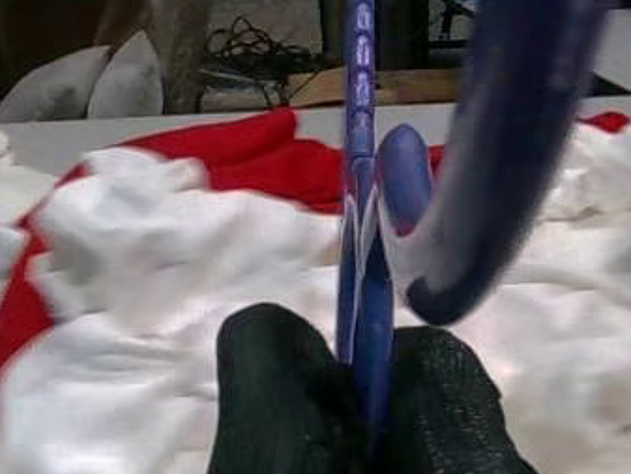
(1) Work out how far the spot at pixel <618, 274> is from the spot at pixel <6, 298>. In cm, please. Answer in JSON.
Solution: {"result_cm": 32}
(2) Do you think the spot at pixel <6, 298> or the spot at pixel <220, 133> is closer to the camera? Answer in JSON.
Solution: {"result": "spot at pixel <6, 298>"}
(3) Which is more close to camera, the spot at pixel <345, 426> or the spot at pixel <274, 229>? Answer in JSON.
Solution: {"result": "spot at pixel <345, 426>"}
